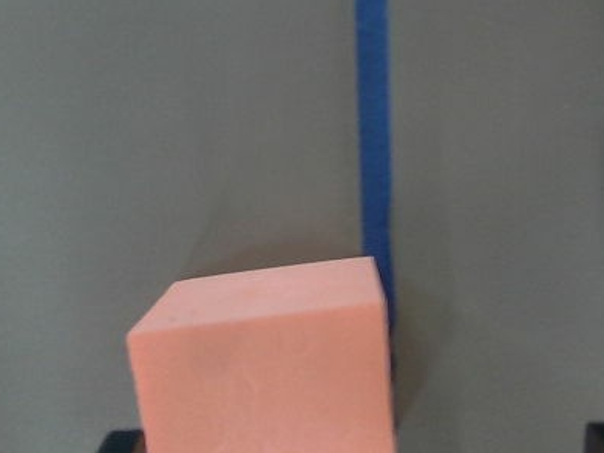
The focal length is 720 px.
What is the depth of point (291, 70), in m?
0.21
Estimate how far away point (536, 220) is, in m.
0.22
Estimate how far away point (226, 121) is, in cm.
21.6
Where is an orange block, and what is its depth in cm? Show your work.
Pixel: (261, 367)
Endpoints: (145, 427), (389, 402)
Size in pixels = √((389 - 145)² + (427 - 402)²) = 245 px
True size ≈ 5.7 cm
Distance = focal length · true size / size in pixels = 720 · 5.7 / 245 = 16.8 cm
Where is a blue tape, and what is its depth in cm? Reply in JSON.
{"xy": [377, 59], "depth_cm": 21.3}
